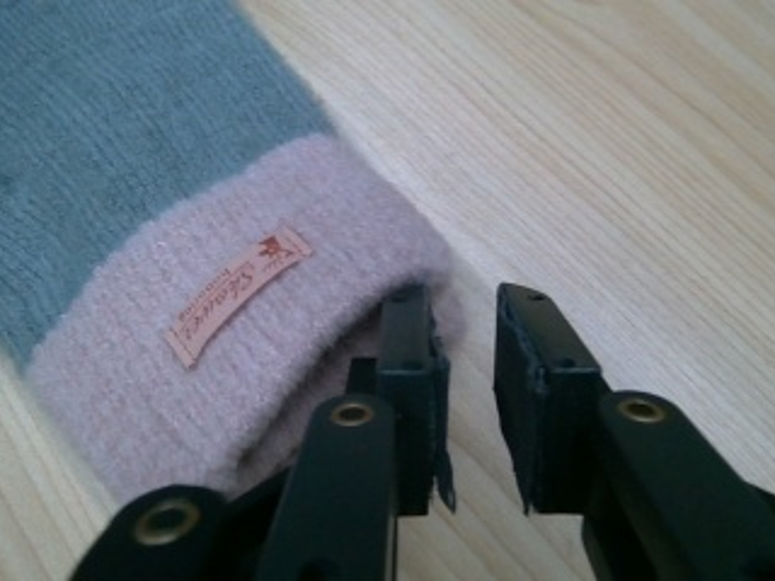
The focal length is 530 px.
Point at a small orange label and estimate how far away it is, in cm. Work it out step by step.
Pixel: (282, 250)
Endpoints: (174, 348), (294, 235)
Size in pixels = √((294 − 174)² + (348 − 235)²) = 165 px
True size ≈ 3.1 cm
Distance from the camera = focal length × true size / size in pixels = 530 × 3.1 / 165 = 10.0 cm
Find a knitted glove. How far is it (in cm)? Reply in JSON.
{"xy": [139, 160], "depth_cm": 14.0}
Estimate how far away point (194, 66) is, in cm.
15.5
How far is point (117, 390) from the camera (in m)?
0.097
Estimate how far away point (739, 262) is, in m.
0.152
